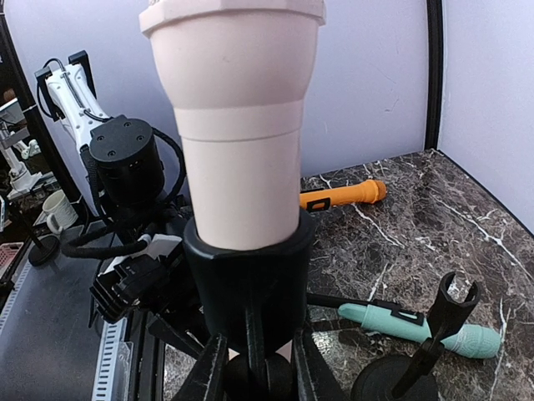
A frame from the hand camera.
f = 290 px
[request] Shift needed to aim at the teal microphone at <477, 342>, excluding any forward motion? Tell me briefly.
[reply] 27.4cm right and 18.3cm down, then it's aligned.
[request] Please estimate how far the teal microphone at <477, 342> lies ahead of the gripper tips along its pointing axis. Tell me briefly.
[reply] About 9.4cm along the axis.
